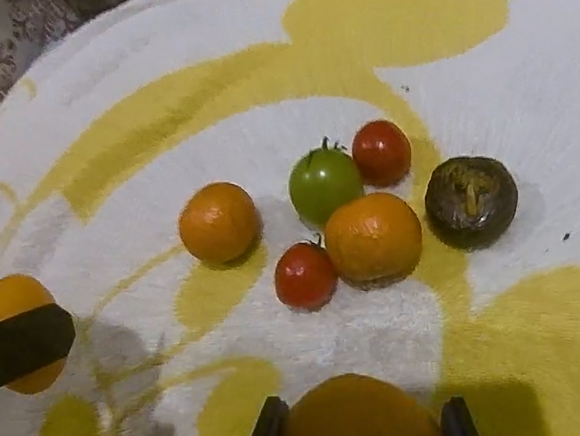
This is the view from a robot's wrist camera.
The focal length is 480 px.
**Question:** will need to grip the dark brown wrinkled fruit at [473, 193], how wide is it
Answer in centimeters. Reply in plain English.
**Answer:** The span of the dark brown wrinkled fruit at [473, 193] from edge to edge is 3.8 cm.

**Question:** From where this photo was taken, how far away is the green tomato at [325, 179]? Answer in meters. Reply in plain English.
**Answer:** The estimated depth of the green tomato at [325, 179] from the camera is 0.199 m.

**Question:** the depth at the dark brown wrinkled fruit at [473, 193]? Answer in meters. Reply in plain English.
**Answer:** From where the picture was taken, the dark brown wrinkled fruit at [473, 193] is about 0.182 m away.

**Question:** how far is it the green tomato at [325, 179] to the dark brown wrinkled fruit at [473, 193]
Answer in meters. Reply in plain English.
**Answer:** The distance from the green tomato at [325, 179] to the dark brown wrinkled fruit at [473, 193] is 0.062 m.

